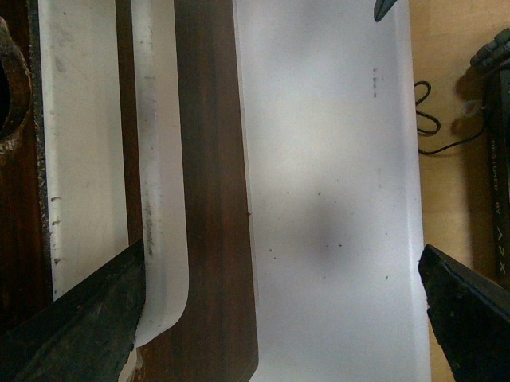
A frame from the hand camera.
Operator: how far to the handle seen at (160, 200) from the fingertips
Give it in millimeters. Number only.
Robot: 42
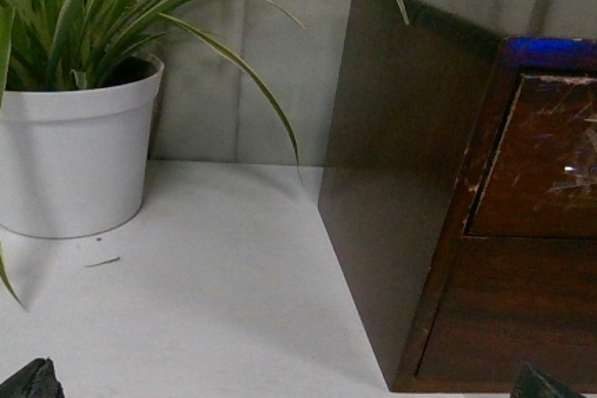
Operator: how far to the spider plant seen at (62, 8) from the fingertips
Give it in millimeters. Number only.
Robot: 355
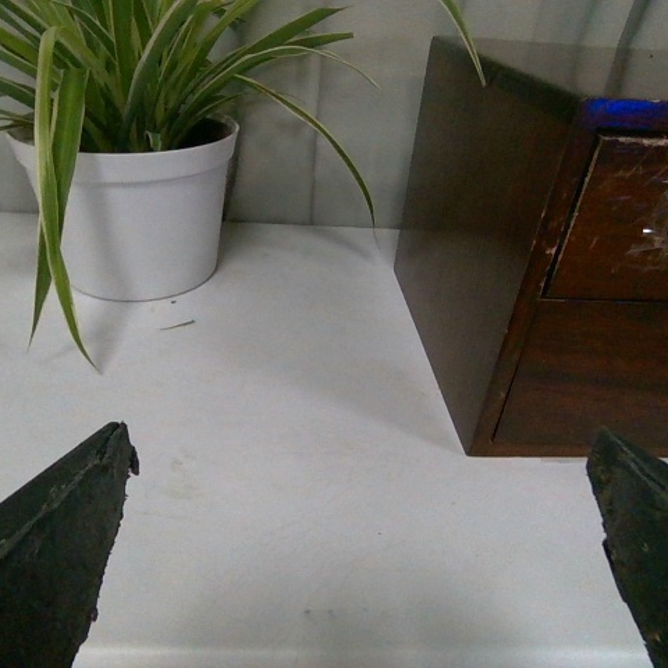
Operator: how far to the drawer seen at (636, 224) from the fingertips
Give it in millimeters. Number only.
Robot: 223
